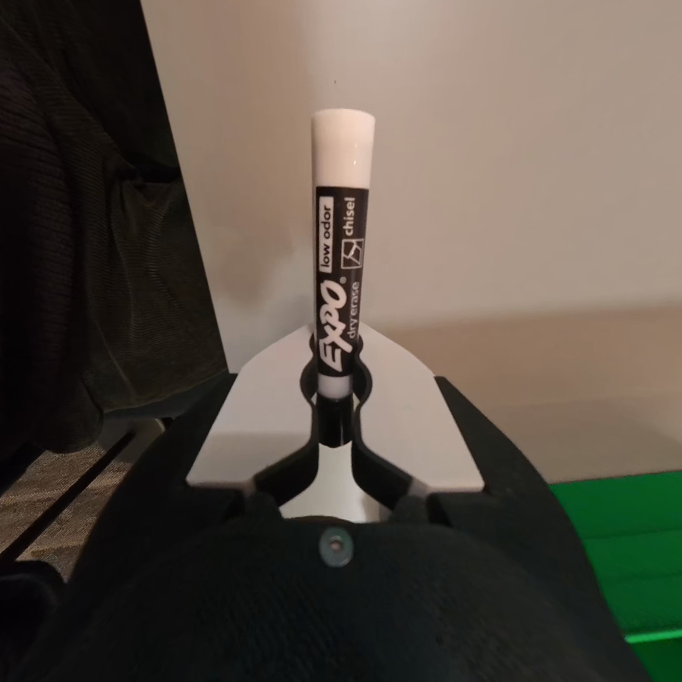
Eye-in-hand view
less depth (pixel (392, 327) vs pixel (293, 410)) ... pixel (293, 410)
farther object (pixel (193, 85) | pixel (634, 179)) ... pixel (634, 179)
range delta pixel (201, 229) minus pixel (328, 307) ... 6.6 centimeters
